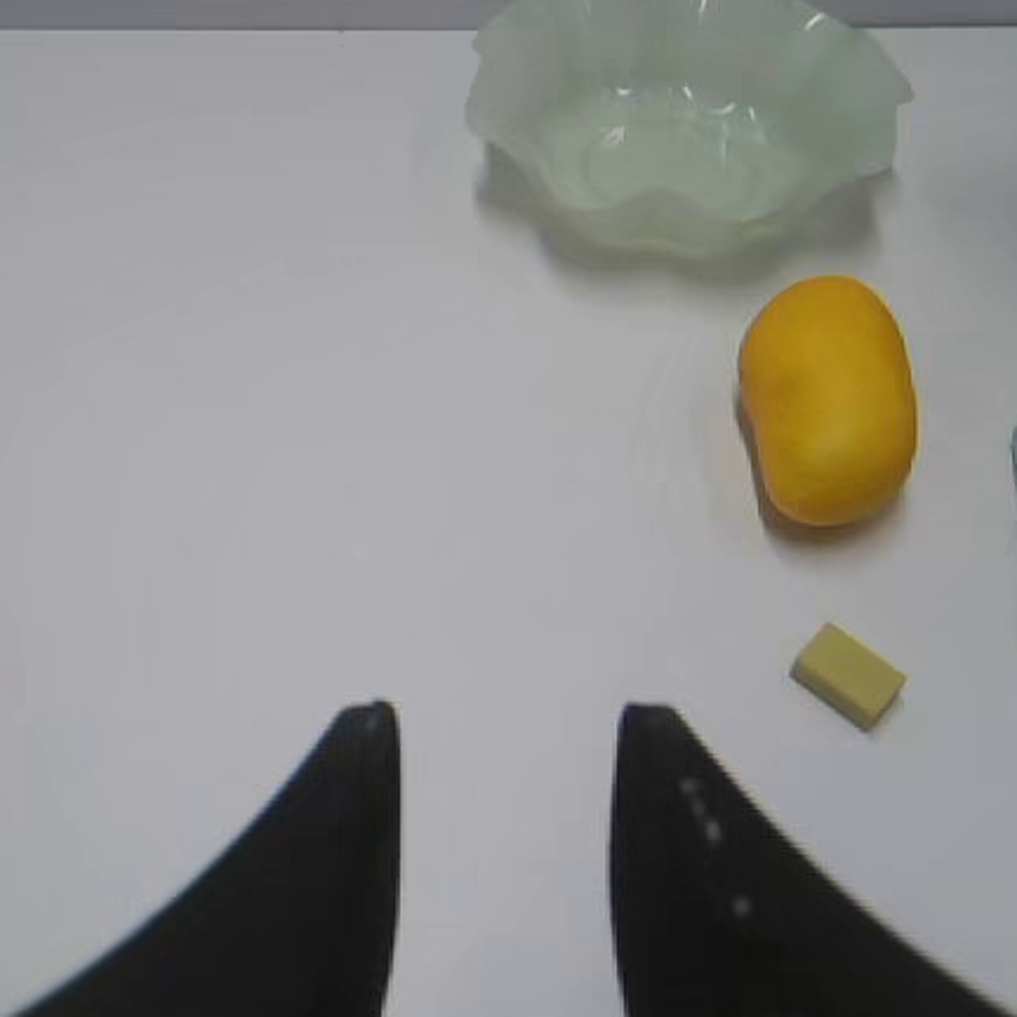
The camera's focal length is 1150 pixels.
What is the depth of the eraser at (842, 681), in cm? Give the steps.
Real span ~ 2.4 cm
Opposite edges: (827, 703), (867, 648)
Span in pixels = sqrt((867 - 827)**2 + (703 - 648)**2) = 68 px
Distance = focal length * real span / span in pixels = 1150 * 2.4 / 68 = 40.6 cm
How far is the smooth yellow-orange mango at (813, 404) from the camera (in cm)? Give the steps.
Real span ~ 6.1 cm
Opposite edges: (748, 421), (913, 379)
Span in pixels = sqrt((913 - 748)**2 + (421 - 379)**2) = 170 px
Distance = focal length * real span / span in pixels = 1150 * 6.1 / 170 = 41.3 cm
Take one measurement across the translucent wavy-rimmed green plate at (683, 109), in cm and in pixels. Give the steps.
Real span ~ 19.8 cm
Opposite edges: (472, 87), (894, 141)
Span in pixels = sqrt((894 - 472)**2 + (141 - 87)**2) = 425 px
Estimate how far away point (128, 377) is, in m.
0.496
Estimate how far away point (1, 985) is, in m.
0.334
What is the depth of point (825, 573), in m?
0.432
